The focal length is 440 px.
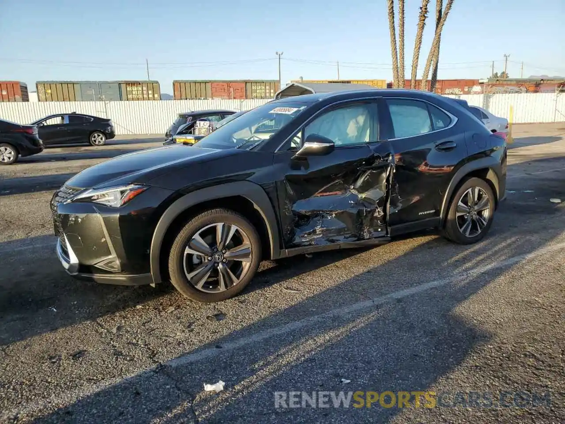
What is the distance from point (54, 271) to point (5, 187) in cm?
648

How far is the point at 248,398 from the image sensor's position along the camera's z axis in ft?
8.00

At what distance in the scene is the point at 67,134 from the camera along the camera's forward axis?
19500mm

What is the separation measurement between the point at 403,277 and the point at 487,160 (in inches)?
75.4

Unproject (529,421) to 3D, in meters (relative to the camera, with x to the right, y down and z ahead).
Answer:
(1.27, 1.07, 2.23)

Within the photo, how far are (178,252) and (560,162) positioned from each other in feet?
40.8

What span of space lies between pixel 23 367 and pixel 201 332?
1.14m

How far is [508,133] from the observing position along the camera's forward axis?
61.2 feet

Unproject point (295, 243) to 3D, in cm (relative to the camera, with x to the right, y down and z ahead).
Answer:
(12, 28, 393)

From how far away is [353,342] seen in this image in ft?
9.88

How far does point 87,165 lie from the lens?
520 inches

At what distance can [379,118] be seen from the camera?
14.4ft

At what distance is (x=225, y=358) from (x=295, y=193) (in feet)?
5.17

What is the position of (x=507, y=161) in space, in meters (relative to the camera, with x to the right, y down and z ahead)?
(6.62, -1.47, 12.82)

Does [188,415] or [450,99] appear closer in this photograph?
[188,415]

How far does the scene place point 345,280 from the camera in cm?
412

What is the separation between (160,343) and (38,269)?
7.18 feet

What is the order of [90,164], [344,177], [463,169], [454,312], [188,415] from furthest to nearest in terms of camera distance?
[90,164]
[463,169]
[344,177]
[454,312]
[188,415]

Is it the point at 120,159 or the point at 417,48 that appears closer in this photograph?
the point at 120,159

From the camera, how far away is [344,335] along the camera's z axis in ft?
10.2

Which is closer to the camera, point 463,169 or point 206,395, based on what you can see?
point 206,395

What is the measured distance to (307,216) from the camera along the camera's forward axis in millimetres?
3920

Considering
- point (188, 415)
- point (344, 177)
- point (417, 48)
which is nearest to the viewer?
point (188, 415)
